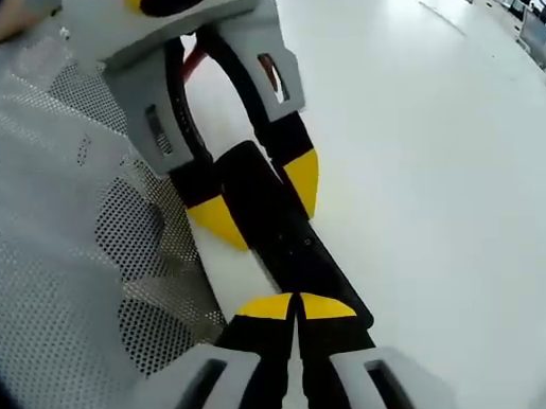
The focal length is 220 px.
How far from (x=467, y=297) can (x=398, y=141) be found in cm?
14.8

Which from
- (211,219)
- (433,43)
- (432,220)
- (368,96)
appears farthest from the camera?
(433,43)

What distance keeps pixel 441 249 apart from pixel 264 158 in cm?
15.2

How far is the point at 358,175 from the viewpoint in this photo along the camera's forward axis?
159mm

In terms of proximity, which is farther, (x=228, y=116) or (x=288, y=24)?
(x=288, y=24)

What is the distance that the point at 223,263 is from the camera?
0.492 feet

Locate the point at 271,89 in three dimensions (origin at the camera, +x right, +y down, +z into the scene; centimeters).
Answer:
(-0.2, -5.6, 10.0)

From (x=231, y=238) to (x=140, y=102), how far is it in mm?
90

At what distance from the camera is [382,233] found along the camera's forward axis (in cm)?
14.4

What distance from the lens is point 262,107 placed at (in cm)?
10.4

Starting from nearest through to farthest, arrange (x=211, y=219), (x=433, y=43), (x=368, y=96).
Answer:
(x=211, y=219) → (x=368, y=96) → (x=433, y=43)

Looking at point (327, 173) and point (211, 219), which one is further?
point (327, 173)

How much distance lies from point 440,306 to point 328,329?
0.390 ft

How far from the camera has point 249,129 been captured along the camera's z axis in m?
0.18

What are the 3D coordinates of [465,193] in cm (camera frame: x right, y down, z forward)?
(16.9, -0.8, 14.3)

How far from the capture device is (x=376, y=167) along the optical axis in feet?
0.52

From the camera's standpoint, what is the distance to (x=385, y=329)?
0.12 metres

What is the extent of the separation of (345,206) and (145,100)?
14.0 centimetres

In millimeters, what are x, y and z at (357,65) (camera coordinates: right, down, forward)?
(90, -153, 198)

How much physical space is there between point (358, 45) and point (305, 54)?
2.97 inches

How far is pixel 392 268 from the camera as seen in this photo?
0.445 ft

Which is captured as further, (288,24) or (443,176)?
(288,24)

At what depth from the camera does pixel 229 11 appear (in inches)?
2.79
